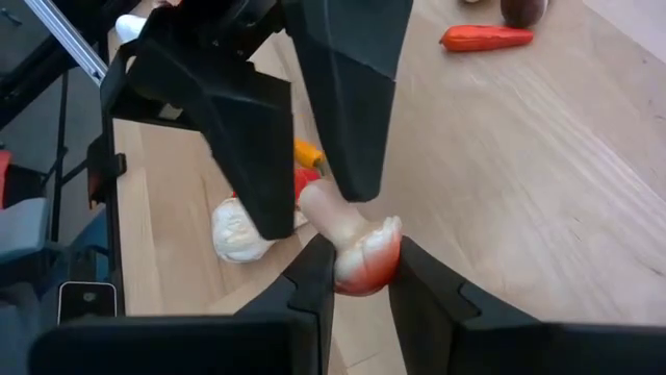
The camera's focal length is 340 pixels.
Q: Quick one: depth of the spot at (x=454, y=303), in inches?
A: 2.5 inches
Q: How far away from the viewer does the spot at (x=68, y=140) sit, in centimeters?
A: 231.0 centimeters
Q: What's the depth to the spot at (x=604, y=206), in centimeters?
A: 17.0 centimeters
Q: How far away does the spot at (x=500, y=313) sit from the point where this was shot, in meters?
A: 0.061 meters
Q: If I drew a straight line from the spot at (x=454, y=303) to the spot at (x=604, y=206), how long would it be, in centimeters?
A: 15.7 centimeters
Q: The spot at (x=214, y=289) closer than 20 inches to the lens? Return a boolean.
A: True
